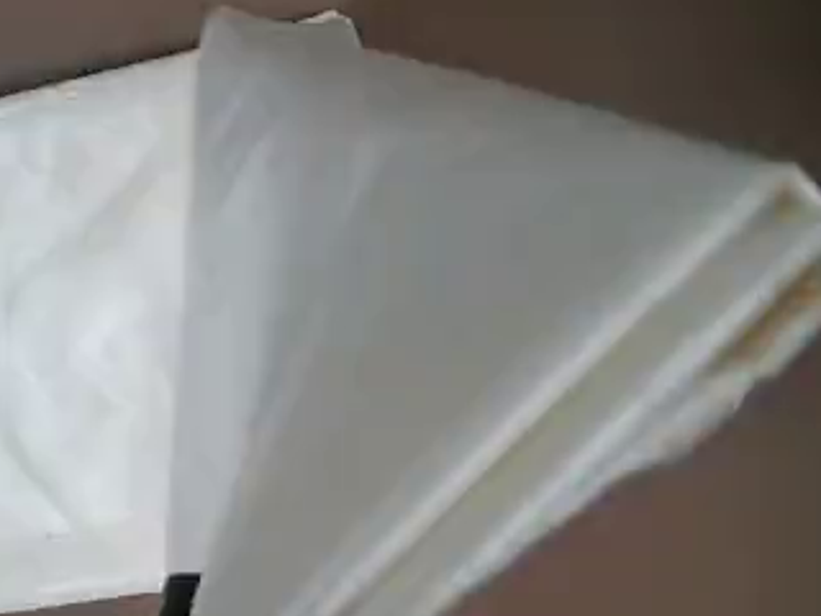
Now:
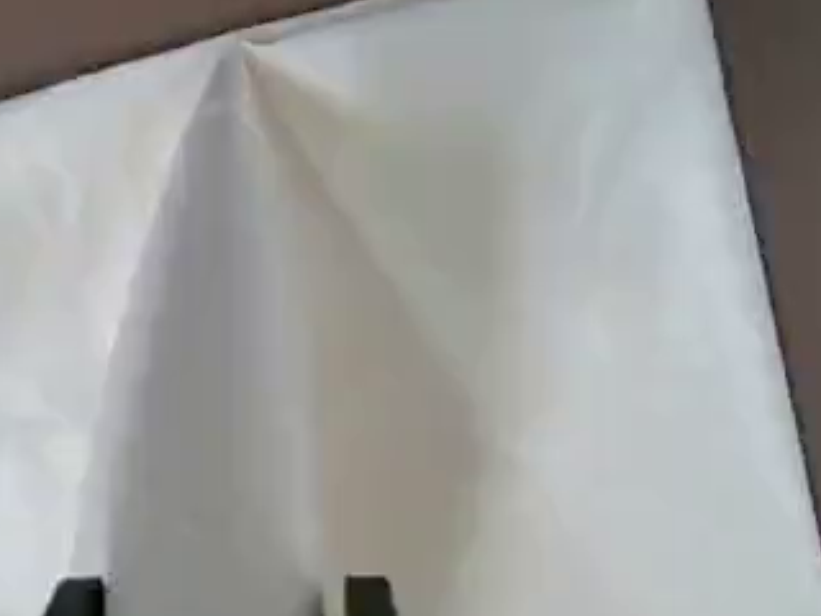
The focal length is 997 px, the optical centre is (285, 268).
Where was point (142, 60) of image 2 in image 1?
out of view
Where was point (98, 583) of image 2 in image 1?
on the gripper
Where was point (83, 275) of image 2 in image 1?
out of view
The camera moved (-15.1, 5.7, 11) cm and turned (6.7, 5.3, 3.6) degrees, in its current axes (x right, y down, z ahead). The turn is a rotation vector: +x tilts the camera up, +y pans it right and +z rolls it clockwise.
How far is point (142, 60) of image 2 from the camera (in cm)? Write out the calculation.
Same point in image 1: out of view, so can't triangulate
Depth by eye ~ 29.9 cm
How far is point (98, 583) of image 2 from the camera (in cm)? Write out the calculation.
Same point in image 1: it moves with the camera, so can't triangulate
Depth by eye ~ 15.4 cm
